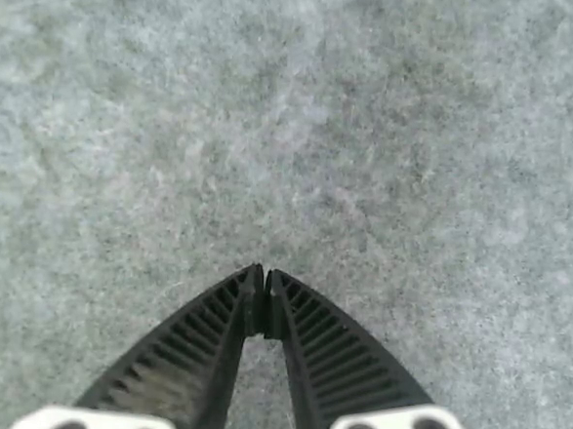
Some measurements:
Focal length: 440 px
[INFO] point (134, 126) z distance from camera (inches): 5.0
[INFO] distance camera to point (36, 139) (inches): 4.8
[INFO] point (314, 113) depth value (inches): 5.4
